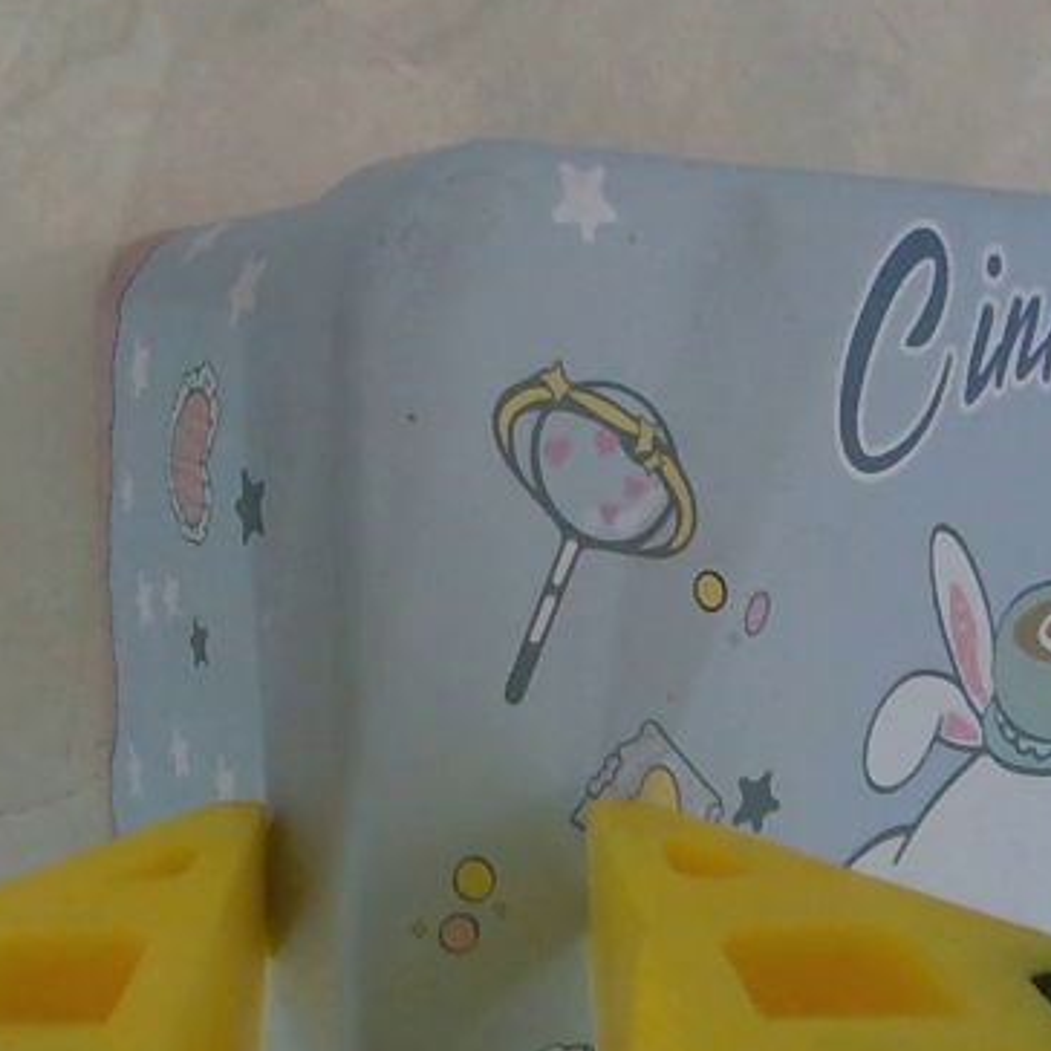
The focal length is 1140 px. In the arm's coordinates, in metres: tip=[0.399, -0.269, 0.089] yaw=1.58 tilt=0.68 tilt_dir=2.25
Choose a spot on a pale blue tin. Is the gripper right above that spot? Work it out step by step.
Pale blue tin: at (812, 547)
Spot straight below the gripper: (429, 862)
Gap right in the image ~ 0.034 m
Gap up in the image ~ 0.024 m
Image right, in the arm's axes = (cos(yaw), sin(yaw)) = (cos(1.58), sin(1.58)) = (-0.009, 1.000)
Image up, in the arm's axes = (-sin(yaw), cos(yaw)) = (-1.000, -0.009)
Move = gap right * image right + gap up * image up = 0.034 * (-0.009, 1.000) + 0.024 * (-1.000, -0.009) = (-0.024, 0.034) m
New position = tip + move = (0.399, -0.269) + (-0.024, 0.034) = (0.375, -0.235) m
Distance to move = sqrt((-0.024)**2 + 0.034**2) = 0.042 m
Lined up (within 0.02 m)? 0.042 >= 0.02, so no
